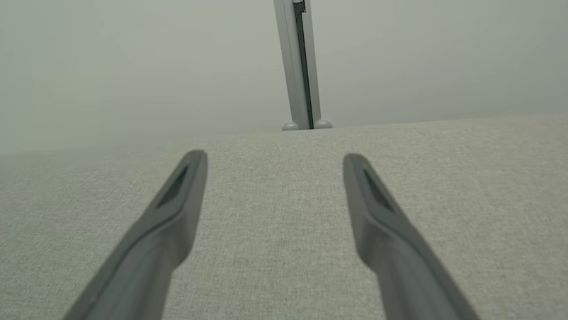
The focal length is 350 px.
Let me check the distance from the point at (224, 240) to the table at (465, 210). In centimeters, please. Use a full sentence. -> The real-world distance between the point at (224, 240) and the table at (465, 210) is approximately 18.9 cm.
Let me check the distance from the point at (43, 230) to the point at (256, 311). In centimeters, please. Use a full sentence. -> The real-world distance between the point at (43, 230) and the point at (256, 311) is approximately 23.6 cm.
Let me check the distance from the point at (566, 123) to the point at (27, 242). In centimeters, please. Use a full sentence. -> The real-world distance between the point at (566, 123) and the point at (27, 242) is approximately 55.3 cm.
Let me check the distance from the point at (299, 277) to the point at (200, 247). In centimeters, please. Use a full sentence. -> The real-world distance between the point at (299, 277) and the point at (200, 247) is approximately 8.5 cm.
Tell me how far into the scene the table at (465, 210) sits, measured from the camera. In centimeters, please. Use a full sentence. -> In this image, the depth of the table at (465, 210) is roughly 27.0 cm.
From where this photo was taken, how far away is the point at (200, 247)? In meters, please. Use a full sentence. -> The point at (200, 247) lies at roughly 0.275 m from the camera.
